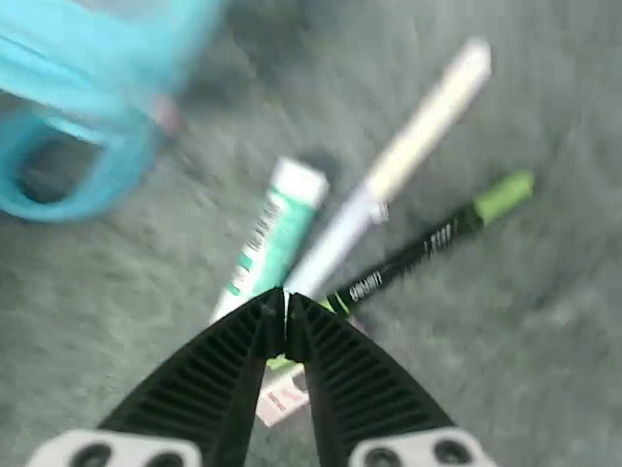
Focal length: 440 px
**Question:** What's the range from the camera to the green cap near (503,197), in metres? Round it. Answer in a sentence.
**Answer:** The z-distance from the camera to the green cap near (503,197) is 0.19 m.

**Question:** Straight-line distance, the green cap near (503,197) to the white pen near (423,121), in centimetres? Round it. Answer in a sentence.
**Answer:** Measured point to point, the green cap near (503,197) and the white pen near (423,121) are 5 cm apart.

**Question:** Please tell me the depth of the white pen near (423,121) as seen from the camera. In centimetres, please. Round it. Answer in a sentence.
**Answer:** From the lens, the white pen near (423,121) is about 18 cm away.

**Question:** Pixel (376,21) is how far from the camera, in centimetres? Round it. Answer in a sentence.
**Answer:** Seen from the camera, pixel (376,21) lies at a depth of 18 cm.

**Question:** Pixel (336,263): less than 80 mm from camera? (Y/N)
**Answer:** N

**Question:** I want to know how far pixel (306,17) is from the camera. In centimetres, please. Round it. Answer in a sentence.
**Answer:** The depth of pixel (306,17) is 18 cm.

